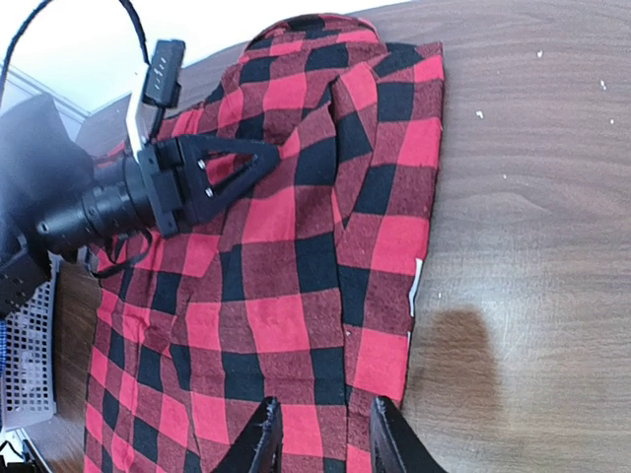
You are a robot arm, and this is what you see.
**Compare the depth of pixel column 355, row 290 and pixel column 260, row 414. Which is farther?**
Pixel column 355, row 290.

**Need depth of pixel column 245, row 312 from the camera.**
223 mm.

**How far away from the viewer does pixel column 136, row 216 sit?**
226 mm.

**Quick one: depth of pixel column 103, row 182?**
216 mm.

**At what distance from the camera does pixel column 315, row 262 appear?**
226 mm.

